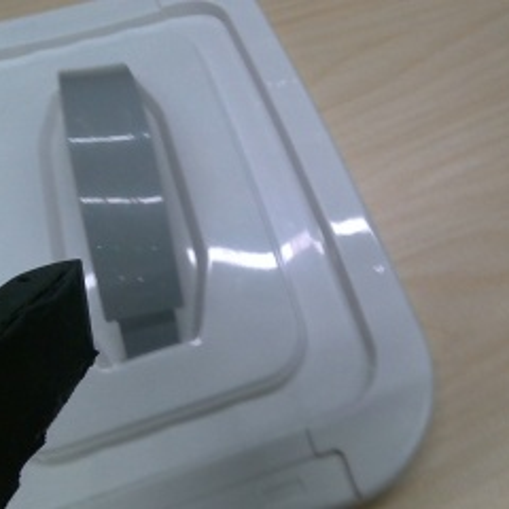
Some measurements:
(1) From the camera's view, which way should the white lid @ (353, 319) be slid if it is meant to get closer to the grey handle @ (124, 213) sideways: left or right?
Solution: left
(2) Assuming the lens faces north, is the white lid @ (353, 319) west or east of the grey handle @ (124, 213)?
Solution: east
(3) Which of the grey handle @ (124, 213) or the white lid @ (353, 319) would a wiper moving upward from the image's bottom border reach sooner?
Solution: the white lid
